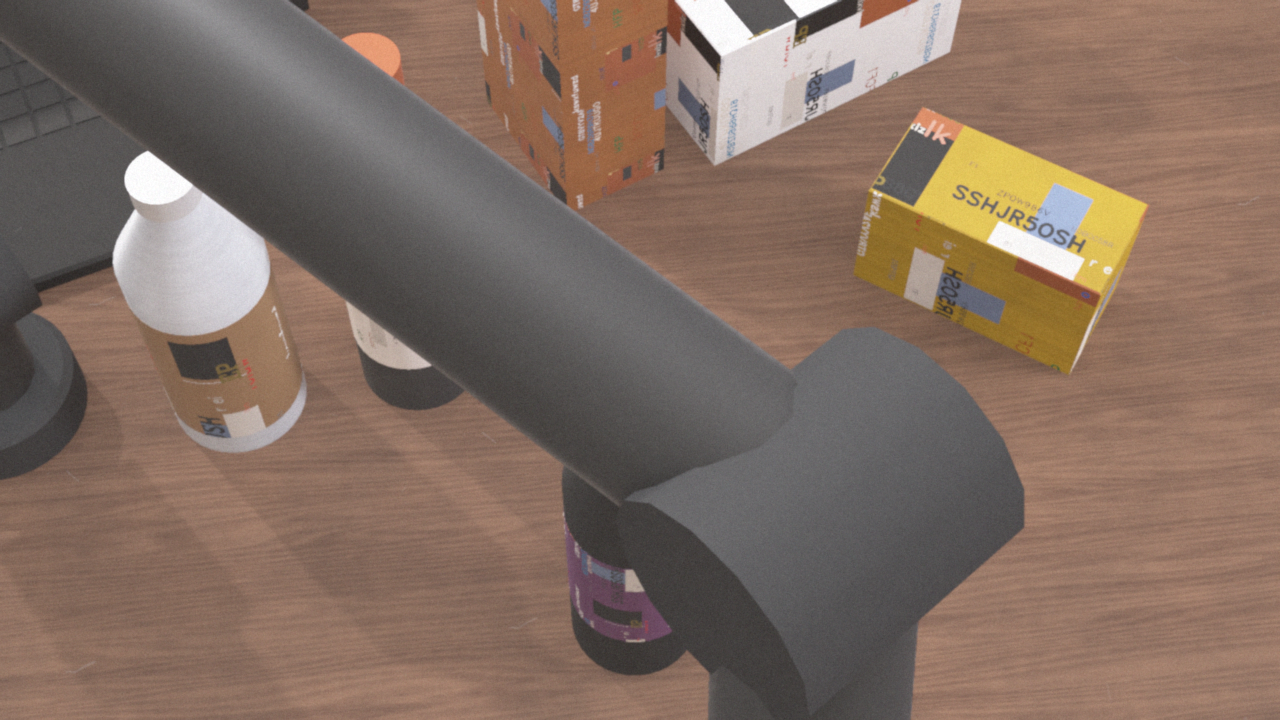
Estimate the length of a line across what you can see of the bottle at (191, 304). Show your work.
Actual size ≈ 6.5 cm
Edge pixels: (138, 327), (272, 270)
Size in pixels = √((272 - 138)² + (327 - 270)²) = 146 px
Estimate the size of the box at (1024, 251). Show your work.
Actual size ≈ 12.8 cm
Edge pixels: (873, 183), (1112, 291)
Size in pixels = √((1112 - 873)² + (291 - 183)²) = 262 px
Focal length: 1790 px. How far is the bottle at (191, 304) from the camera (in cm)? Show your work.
Distance from the camera = focal length · actual size / size in pixels = 1790 · 6.5 / 146 = 79.7 cm
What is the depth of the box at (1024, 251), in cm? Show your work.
Distance from the camera = focal length · actual size / size in pixels = 1790 · 12.8 / 262 = 87.5 cm
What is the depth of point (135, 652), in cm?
83.7
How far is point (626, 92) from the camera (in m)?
0.92
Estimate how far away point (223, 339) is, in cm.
81.1
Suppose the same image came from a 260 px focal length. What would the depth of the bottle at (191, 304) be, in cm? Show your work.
Distance from the camera = focal length · actual size / size in pixels = 260 · 6.5 / 146 = 11.6 cm
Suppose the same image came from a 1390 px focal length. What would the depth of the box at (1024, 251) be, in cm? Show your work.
Distance from the camera = focal length · actual size / size in pixels = 1390 · 12.8 / 262 = 67.9 cm
